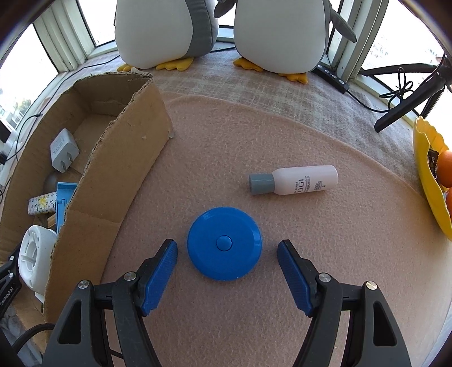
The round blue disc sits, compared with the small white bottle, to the left in the photo.
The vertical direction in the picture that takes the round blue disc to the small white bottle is up.
